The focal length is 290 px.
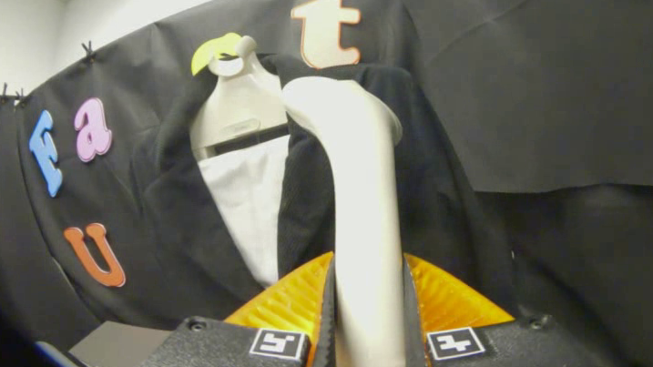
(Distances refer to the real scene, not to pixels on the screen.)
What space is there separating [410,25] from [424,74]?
210mm

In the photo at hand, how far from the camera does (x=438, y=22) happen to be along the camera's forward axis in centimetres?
59.9

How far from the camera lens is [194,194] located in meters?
0.301

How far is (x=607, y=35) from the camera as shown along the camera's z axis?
0.199 m

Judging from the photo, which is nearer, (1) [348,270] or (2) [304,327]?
(2) [304,327]

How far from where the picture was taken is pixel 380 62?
798 mm

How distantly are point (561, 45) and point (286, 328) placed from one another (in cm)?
50.7

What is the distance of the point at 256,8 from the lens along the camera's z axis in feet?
2.436

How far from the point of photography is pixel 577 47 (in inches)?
10.23

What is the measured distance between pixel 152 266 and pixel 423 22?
4.017 feet

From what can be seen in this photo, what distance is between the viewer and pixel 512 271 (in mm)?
294

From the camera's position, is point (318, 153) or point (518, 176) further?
point (518, 176)

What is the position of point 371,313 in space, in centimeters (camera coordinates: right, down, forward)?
(1.5, 6.1, 10.7)

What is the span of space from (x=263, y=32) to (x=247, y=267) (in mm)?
769

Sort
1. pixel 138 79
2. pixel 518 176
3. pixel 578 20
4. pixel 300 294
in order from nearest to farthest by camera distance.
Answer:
1. pixel 300 294
2. pixel 578 20
3. pixel 518 176
4. pixel 138 79

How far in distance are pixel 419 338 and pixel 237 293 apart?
246 millimetres

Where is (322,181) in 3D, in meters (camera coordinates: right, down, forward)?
(-0.004, -0.002, 0.277)

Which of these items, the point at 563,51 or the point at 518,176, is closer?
the point at 563,51

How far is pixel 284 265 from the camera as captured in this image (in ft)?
0.951

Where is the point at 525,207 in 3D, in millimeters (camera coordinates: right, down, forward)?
(420, 76, 526)

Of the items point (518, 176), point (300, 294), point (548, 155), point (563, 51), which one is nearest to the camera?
point (300, 294)

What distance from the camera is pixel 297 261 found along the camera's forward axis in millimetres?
286

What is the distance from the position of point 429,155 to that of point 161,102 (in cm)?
80.0
